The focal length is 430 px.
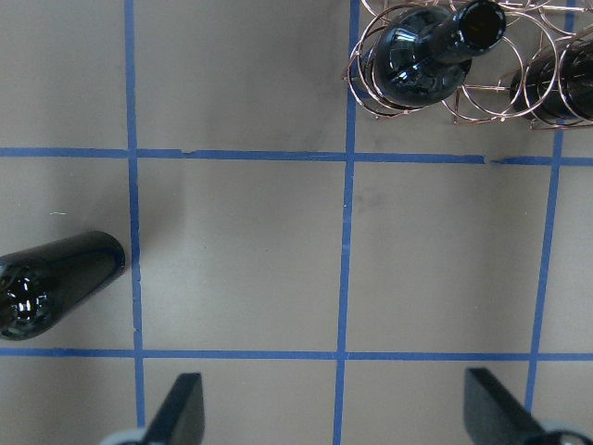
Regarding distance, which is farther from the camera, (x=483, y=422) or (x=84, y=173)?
(x=84, y=173)

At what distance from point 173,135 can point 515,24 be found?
1.296ft

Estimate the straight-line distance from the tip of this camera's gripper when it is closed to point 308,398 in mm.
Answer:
403

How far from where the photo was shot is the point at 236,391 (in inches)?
20.71

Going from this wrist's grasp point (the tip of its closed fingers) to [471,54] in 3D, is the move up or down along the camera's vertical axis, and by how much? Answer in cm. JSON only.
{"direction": "up", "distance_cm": 15.0}

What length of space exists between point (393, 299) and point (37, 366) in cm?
43.8

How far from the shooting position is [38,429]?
529 mm

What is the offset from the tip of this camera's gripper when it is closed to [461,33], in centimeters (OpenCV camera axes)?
(7.3, -15.8, 6.5)

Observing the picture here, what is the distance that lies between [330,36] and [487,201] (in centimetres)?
25.8

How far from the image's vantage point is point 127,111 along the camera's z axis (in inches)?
18.62

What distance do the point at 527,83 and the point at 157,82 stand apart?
1.263 ft

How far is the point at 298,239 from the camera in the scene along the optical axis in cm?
49.9

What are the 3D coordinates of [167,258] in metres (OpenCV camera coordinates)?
(-0.157, 0.045, 0.499)

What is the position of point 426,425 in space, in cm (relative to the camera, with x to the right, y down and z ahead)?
(15.7, 25.9, 53.8)

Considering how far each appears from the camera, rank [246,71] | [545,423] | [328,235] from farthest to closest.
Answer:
[545,423] > [328,235] > [246,71]

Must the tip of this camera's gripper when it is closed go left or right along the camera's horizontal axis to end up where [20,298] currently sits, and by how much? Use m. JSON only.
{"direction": "left", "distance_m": 0.227}

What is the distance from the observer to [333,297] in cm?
51.0

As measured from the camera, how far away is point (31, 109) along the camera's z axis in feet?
1.544

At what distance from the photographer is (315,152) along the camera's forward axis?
0.484 meters

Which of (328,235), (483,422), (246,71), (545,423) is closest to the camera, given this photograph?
(483,422)

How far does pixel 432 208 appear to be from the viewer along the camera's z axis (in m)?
0.496

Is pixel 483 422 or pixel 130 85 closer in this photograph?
pixel 483 422

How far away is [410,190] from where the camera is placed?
49.2 centimetres

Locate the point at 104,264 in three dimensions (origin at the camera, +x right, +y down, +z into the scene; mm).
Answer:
(-204, 47, 441)

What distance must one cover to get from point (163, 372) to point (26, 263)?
239mm

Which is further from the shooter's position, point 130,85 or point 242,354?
point 242,354

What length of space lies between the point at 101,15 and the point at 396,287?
0.447 m
